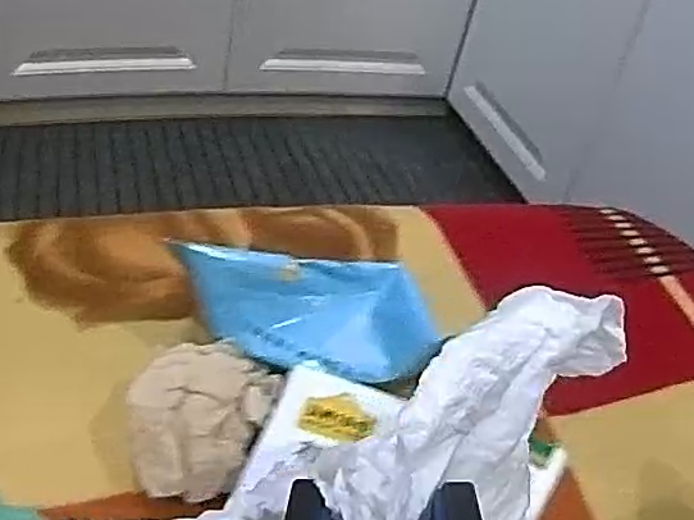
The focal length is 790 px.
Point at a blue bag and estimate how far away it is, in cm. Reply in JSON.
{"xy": [342, 318], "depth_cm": 29.2}
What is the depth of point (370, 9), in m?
1.41
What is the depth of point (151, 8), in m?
1.26
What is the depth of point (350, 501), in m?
0.13
